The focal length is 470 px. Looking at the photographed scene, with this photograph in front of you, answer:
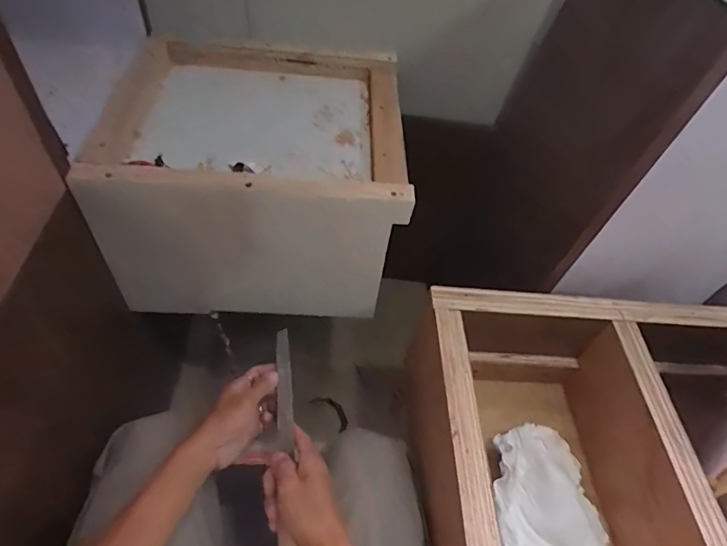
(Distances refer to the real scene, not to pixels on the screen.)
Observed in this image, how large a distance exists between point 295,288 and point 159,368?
43.8 cm

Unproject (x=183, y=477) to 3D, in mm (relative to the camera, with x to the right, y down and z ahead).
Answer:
(-190, 216, 500)

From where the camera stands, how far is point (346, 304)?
2.378ft

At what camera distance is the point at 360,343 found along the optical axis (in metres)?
1.195

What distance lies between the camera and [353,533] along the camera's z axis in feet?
1.648

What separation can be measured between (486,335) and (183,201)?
51.9 centimetres

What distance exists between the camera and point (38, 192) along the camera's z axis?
47.7 cm

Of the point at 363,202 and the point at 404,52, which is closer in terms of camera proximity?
the point at 363,202

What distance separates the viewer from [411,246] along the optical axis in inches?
43.05

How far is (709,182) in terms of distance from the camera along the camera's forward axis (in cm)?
66.2

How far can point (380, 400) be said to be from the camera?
1003 millimetres

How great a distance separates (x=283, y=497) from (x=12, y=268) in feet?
1.062

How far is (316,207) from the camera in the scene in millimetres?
591

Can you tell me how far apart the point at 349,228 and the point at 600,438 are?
448 mm

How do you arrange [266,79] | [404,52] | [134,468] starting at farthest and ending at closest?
[404,52] > [266,79] > [134,468]

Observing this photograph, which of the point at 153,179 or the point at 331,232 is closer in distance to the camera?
the point at 153,179

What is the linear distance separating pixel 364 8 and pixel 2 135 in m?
0.670

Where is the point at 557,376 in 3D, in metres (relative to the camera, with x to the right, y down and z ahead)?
(0.296, 0.158, 0.720)

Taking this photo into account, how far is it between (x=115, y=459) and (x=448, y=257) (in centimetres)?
76.0

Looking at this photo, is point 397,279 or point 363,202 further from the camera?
point 397,279

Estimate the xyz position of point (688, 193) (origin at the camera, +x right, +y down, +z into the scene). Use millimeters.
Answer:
(469, -115, 680)

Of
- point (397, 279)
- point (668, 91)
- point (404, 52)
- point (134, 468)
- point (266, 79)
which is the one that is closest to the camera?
point (668, 91)

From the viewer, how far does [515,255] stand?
106.5cm
